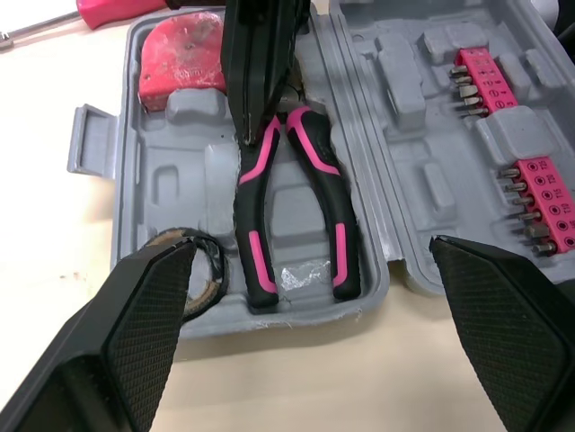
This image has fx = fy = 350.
camera-to-spot at (482, 125) distance = 18.3 cm
camera-to-spot at (234, 72) distance = 16.9 cm
camera-to-spot at (119, 255) distance = 16.1 cm
camera-to-spot at (498, 205) distance = 16.9 cm
camera-to-spot at (399, 179) distance = 17.5 cm
